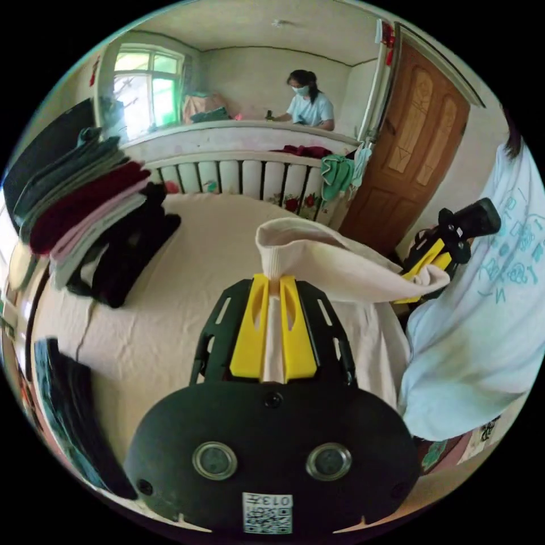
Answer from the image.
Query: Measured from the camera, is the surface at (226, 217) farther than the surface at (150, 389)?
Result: yes
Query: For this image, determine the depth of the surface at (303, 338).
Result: 7.6 cm
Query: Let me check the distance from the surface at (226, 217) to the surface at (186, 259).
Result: 17.8 cm
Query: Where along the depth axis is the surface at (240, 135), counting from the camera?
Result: 58.7 cm
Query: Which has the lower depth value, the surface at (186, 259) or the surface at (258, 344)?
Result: the surface at (258, 344)
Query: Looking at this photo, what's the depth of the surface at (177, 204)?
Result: 47.0 cm
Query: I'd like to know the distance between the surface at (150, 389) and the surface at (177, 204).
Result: 55.0 cm
